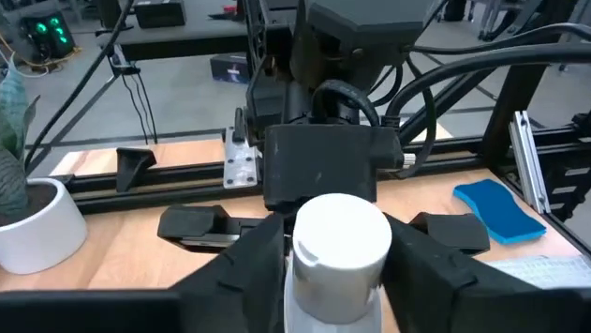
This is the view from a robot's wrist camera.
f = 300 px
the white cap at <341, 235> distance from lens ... 82 mm
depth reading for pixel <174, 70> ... 3251 mm
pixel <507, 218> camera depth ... 400 mm
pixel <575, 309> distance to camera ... 36 mm
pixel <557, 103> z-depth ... 2451 mm
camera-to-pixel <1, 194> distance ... 322 mm
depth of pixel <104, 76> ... 3165 mm
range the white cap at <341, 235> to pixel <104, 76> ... 3802 mm
